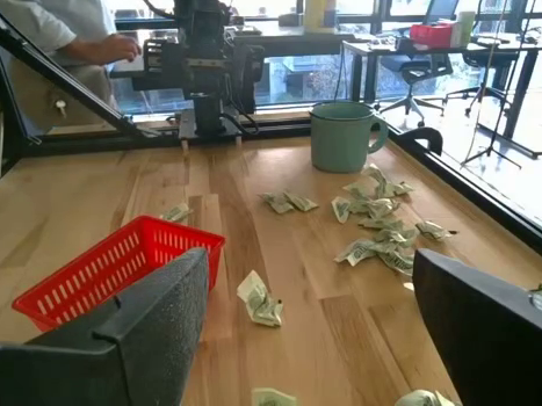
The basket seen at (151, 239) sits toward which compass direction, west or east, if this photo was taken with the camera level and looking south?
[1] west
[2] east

2

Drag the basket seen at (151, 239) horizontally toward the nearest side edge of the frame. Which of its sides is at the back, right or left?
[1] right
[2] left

1

